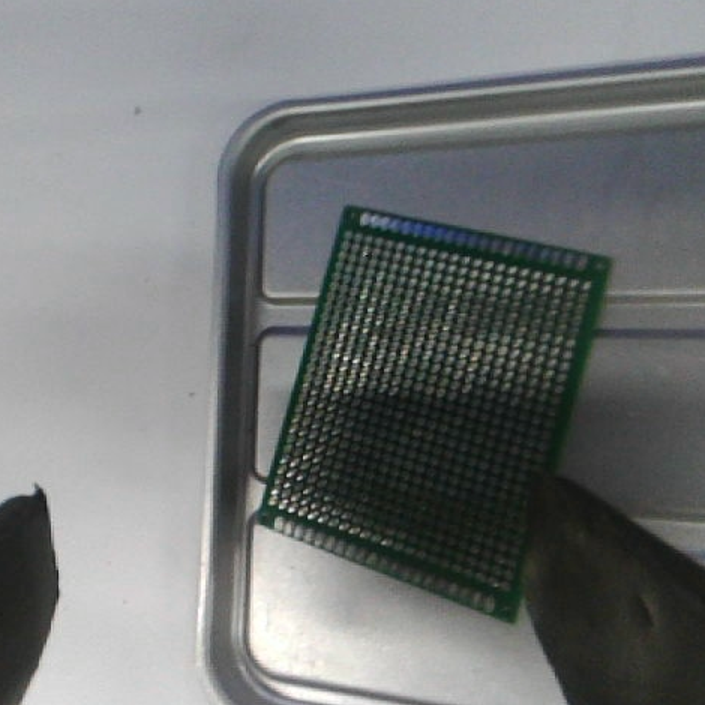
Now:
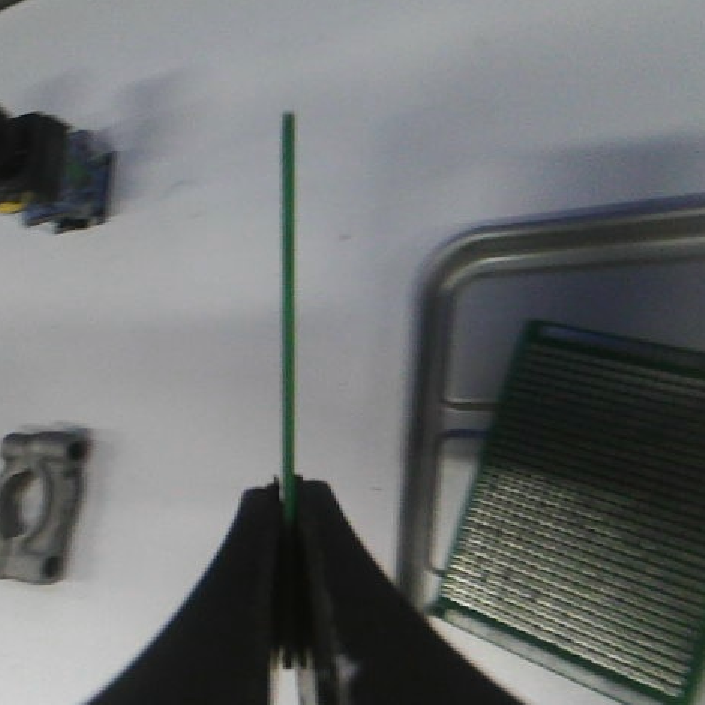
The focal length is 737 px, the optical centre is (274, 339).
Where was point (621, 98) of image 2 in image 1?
out of view
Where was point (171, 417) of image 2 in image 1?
out of view
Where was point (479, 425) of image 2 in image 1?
[298, 321]
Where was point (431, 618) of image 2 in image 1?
[258, 528]
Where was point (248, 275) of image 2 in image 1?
[27, 155]
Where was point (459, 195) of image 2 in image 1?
[272, 65]
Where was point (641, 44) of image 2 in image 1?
out of view
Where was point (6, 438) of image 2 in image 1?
out of view
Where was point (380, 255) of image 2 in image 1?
[185, 134]
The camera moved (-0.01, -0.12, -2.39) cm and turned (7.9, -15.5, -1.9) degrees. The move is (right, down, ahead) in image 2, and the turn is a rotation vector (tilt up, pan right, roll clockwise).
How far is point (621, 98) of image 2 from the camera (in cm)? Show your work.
Match in image 1: out of view, so can't triangulate
Estimated depth ~ 20.1 cm
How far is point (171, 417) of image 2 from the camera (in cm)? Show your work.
Match in image 1: out of view, so can't triangulate
Estimated depth ~ 26.1 cm
